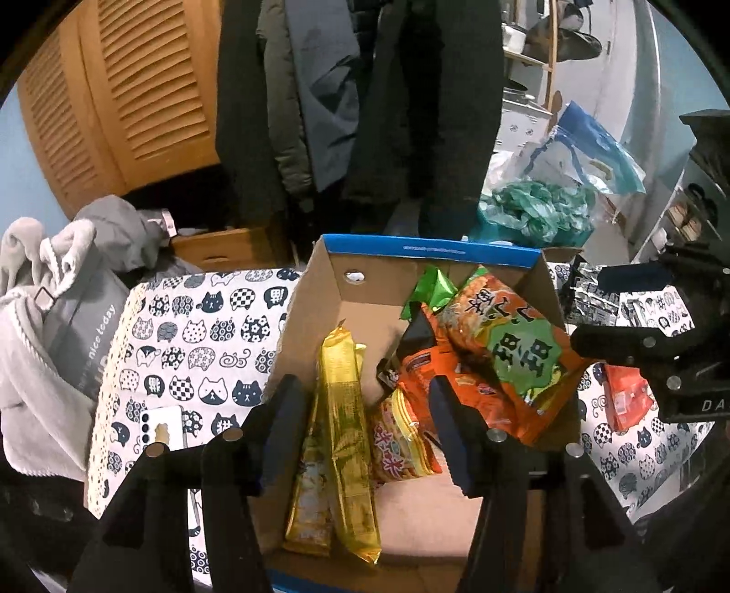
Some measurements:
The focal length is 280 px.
The 3D distance between the orange-and-green snack bag at (507,347) and the spot at pixel (294,361) comes to 16.2 cm.
For the spot at pixel (294,361) versus the orange-and-green snack bag at (507,347), the deeper object is the spot at pixel (294,361).
The spot at pixel (590,387) sits 27.6 cm from the camera.
The distance between the camera and the spot at pixel (177,340) comes out to 33.3 cm.
From the viewpoint of this photo, the spot at pixel (474,165) is 38.2 cm away.
The z-distance from the camera to the spot at pixel (488,495) is 5.2 cm.
The camera is separated from the spot at pixel (440,301) by 27.5 cm.
